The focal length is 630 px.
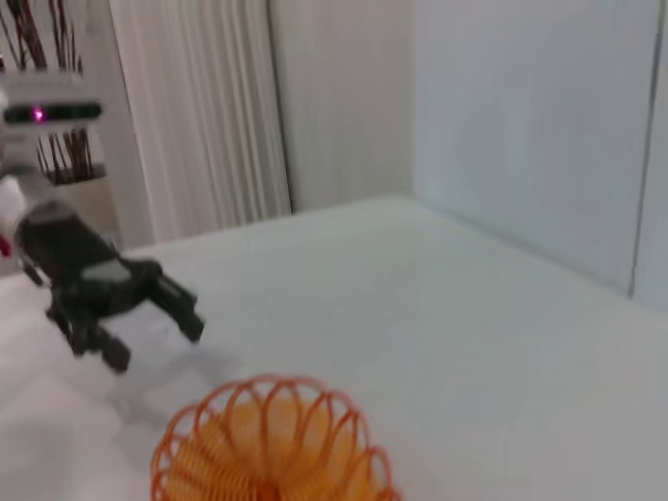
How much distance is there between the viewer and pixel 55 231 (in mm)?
489

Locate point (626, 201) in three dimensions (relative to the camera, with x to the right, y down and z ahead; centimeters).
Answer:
(25.9, -4.5, 57.7)

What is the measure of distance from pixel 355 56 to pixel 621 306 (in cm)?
80.7

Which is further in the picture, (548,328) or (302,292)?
(302,292)

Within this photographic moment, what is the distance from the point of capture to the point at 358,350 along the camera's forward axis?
21.45 inches

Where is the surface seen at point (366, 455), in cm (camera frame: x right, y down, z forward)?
(1.6, 12.5, 38.9)

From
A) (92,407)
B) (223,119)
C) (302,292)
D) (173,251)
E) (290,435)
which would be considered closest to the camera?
(290,435)

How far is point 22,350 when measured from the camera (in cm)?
60.0

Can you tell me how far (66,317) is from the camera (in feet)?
1.50

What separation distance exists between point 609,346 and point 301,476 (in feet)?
0.91

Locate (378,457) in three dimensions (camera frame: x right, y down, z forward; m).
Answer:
(0.024, 0.133, 0.411)

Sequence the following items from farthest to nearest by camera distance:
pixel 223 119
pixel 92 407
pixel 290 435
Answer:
pixel 223 119, pixel 92 407, pixel 290 435

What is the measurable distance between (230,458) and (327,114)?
3.641ft

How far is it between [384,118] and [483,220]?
0.43m

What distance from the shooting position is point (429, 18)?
81.8cm

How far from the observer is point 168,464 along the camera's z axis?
415 millimetres

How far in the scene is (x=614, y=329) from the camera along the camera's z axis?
1.775ft

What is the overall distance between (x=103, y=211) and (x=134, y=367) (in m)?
2.01

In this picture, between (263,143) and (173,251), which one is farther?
(263,143)

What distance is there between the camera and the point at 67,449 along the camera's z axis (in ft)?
1.49

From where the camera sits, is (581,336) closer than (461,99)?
Yes

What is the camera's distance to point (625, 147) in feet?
1.86

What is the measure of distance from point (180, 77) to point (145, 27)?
140 millimetres
